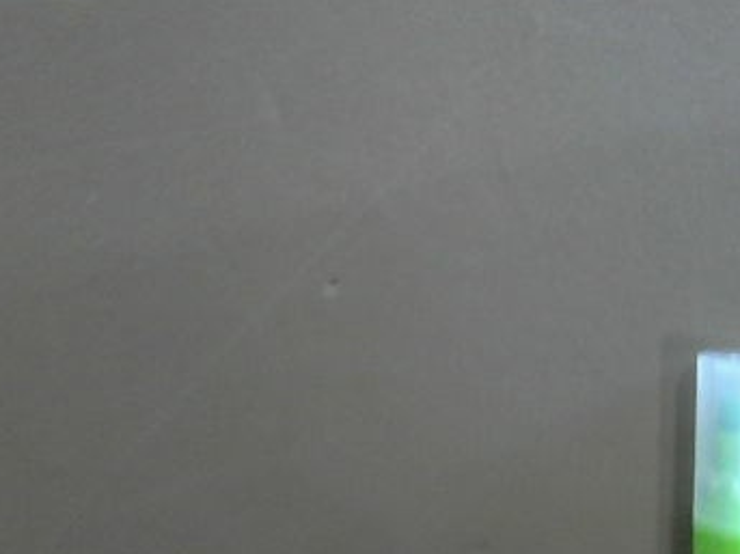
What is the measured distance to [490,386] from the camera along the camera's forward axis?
210 mm

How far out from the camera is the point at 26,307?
0.213 m

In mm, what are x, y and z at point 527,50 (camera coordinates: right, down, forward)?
(32, -46, 208)

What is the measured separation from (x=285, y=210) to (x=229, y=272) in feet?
0.057

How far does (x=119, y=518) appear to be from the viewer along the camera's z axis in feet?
0.702

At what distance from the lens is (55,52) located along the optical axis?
21.0cm

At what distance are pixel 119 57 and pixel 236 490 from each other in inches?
3.57

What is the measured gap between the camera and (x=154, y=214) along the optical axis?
211 millimetres

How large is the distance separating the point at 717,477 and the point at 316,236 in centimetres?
9.7

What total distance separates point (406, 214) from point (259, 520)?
0.235ft

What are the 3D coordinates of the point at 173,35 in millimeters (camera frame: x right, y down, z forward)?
(-38, -48, 210)

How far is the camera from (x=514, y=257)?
209 mm

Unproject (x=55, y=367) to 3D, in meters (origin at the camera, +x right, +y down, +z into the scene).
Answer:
(-0.064, 0.019, 0.213)

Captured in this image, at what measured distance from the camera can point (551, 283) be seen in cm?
20.9

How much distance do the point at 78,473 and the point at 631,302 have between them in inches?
4.76

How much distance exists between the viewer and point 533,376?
8.26 inches

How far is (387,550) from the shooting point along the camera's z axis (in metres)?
0.212

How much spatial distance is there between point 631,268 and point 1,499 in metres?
0.140
